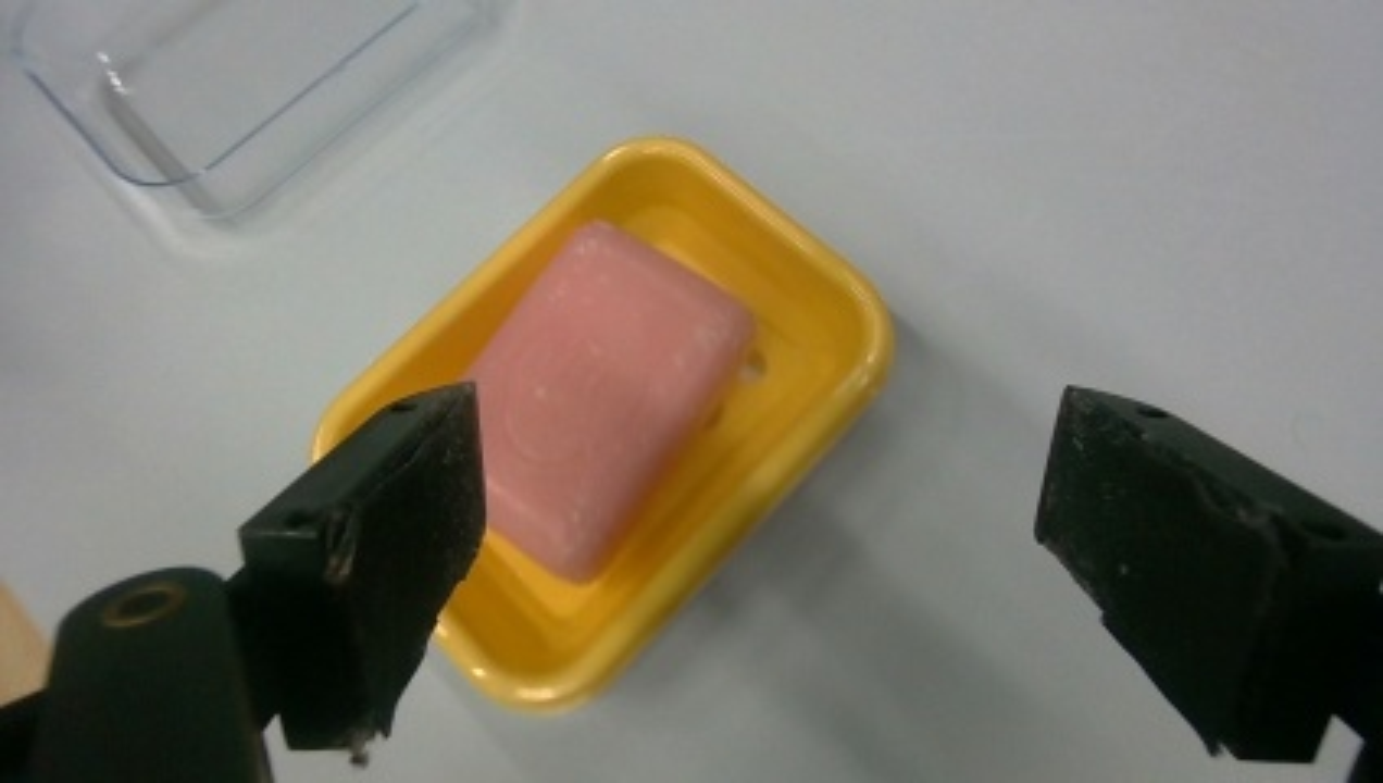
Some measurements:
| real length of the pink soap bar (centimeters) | 7.6 |
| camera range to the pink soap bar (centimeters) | 16.5 |
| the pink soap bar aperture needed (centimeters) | 5.1 |
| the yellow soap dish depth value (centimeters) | 17.1 |
